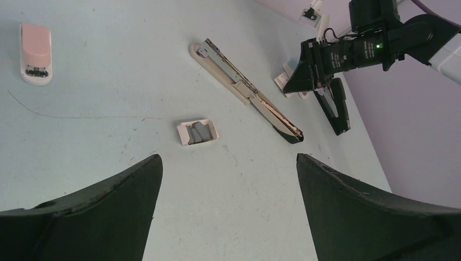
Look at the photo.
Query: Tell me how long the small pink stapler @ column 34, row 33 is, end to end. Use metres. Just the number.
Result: 0.064
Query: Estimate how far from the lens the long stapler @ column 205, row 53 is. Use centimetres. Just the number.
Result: 42.1
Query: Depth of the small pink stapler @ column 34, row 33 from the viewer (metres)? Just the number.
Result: 0.246
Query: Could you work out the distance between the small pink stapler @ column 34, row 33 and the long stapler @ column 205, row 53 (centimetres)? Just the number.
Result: 24.2
